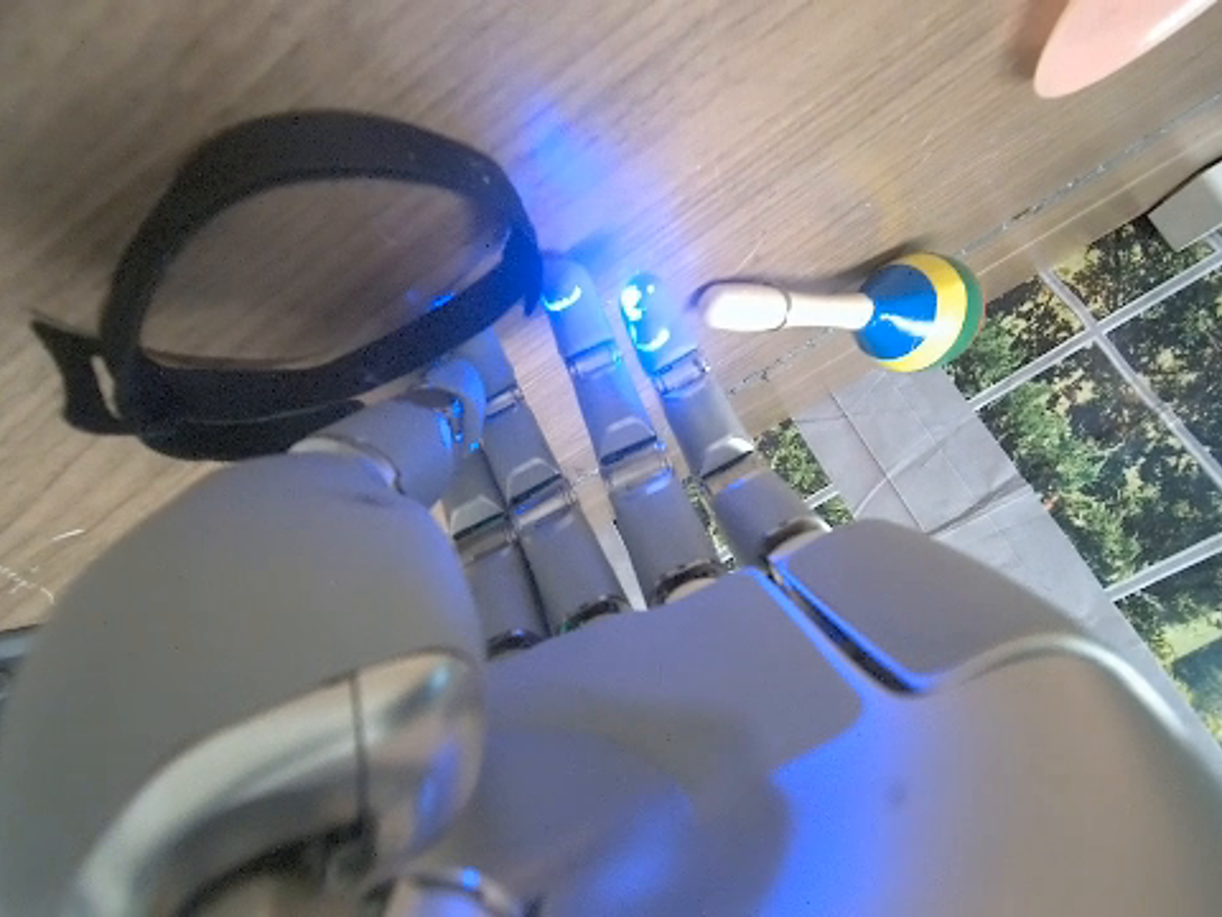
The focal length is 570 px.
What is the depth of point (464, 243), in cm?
13.5
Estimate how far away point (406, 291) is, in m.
0.140
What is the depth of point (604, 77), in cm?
11.3
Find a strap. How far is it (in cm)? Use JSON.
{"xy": [207, 411], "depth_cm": 13.0}
